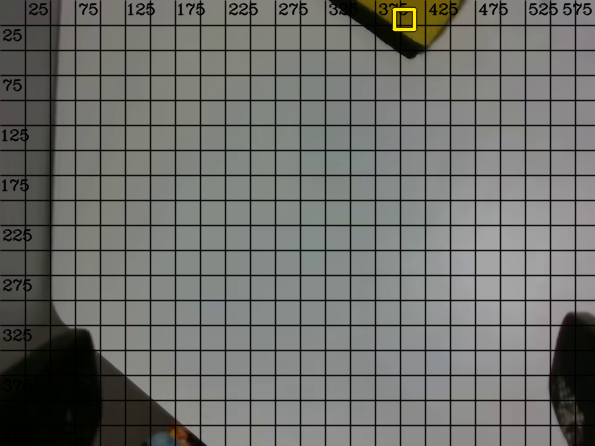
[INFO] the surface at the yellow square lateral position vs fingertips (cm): right by 5.8
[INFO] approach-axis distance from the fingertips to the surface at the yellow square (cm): 25.3
